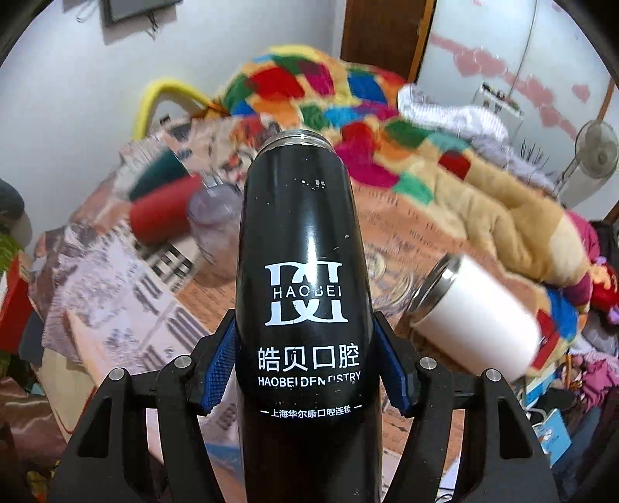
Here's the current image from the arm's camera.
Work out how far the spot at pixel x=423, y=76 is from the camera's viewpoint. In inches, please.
50.5 inches
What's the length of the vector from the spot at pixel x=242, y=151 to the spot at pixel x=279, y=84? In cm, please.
29.8 centimeters
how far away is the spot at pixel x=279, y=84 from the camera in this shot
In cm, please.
54.3 centimeters
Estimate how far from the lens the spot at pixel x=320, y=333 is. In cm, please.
7.6 centimeters
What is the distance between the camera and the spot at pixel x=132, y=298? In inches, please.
9.5 inches
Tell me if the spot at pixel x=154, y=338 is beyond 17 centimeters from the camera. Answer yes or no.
yes
